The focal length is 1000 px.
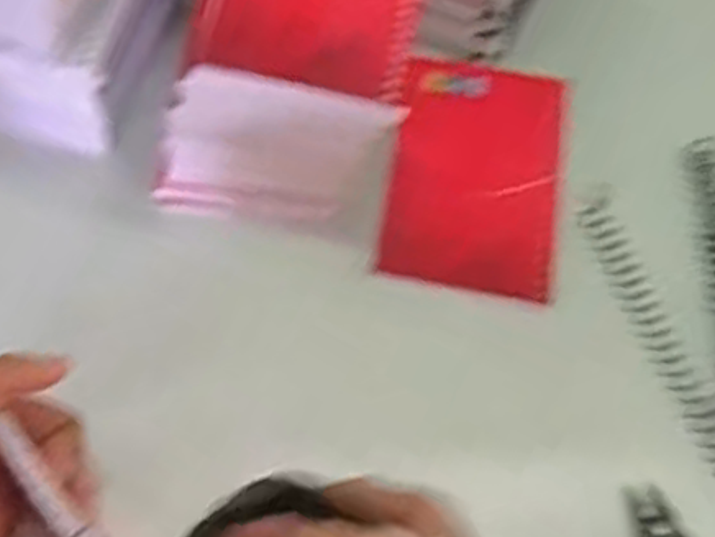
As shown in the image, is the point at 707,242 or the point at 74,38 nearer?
the point at 74,38

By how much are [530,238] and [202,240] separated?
0.151m

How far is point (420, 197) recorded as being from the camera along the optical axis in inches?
18.49

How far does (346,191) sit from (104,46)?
0.120 meters

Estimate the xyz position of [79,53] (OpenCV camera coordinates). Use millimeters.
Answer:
(-114, -88, 399)

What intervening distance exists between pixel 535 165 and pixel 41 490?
0.917 ft

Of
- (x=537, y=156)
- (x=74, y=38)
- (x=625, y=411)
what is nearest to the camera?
(x=74, y=38)

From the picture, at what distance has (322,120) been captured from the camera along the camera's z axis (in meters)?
0.394

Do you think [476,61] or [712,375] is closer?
[712,375]

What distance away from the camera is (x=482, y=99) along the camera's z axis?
50.0 centimetres

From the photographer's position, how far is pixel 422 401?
0.450 metres

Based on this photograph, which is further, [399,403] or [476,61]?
[476,61]

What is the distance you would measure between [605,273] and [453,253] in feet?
0.221

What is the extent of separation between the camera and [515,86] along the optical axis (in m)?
0.505

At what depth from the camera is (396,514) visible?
0.339 m

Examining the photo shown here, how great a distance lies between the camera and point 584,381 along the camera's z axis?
443 millimetres

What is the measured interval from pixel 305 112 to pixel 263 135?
27mm

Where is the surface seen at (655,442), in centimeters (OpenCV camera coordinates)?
(12.1, 7.1, 43.1)

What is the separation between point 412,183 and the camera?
18.59 inches

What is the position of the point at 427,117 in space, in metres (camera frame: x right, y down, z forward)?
(0.033, -0.074, 0.491)

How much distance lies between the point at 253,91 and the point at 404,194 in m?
0.109

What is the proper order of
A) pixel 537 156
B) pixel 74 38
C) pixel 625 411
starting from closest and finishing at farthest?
1. pixel 74 38
2. pixel 625 411
3. pixel 537 156

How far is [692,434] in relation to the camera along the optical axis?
0.431m
